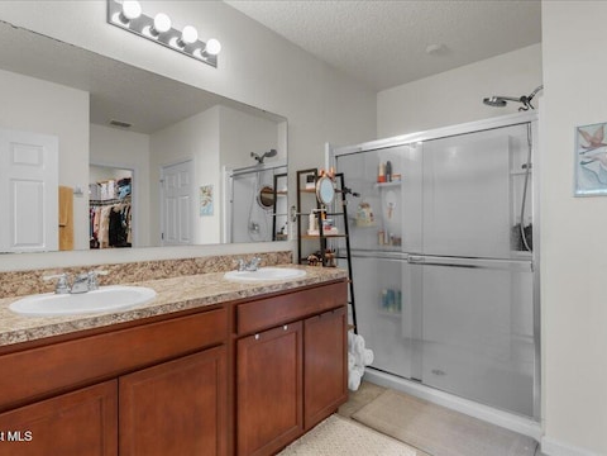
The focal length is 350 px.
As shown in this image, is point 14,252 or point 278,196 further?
point 278,196

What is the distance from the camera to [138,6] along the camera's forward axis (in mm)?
1740

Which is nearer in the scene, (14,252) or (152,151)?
(14,252)

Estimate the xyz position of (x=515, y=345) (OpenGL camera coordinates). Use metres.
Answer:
(1.32, -0.73, -2.21)

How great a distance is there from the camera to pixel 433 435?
2033 millimetres

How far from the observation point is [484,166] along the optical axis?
7.56 feet

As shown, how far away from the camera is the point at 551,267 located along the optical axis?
1873 mm

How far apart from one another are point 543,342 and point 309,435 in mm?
1387

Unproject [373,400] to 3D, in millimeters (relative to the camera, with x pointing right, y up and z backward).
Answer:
(484, -1198, -2436)

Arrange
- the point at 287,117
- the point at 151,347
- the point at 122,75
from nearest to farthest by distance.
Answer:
the point at 151,347
the point at 122,75
the point at 287,117

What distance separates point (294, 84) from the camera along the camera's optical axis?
2724mm

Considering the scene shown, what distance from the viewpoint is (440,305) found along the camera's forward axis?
99.0 inches

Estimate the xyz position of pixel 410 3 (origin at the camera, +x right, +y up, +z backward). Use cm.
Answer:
(68, 143, -224)

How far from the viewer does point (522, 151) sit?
2.12m

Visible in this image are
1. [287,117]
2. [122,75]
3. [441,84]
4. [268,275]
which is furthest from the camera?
[441,84]

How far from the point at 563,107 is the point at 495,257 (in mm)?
925

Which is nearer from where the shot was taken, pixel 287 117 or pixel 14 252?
pixel 14 252

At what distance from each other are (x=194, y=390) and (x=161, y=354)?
0.77ft

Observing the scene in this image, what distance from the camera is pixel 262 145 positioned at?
247 cm

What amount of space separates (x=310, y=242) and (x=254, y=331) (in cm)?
126

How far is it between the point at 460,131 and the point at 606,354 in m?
1.46

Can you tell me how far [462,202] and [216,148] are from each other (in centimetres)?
166

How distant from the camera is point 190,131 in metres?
2.03
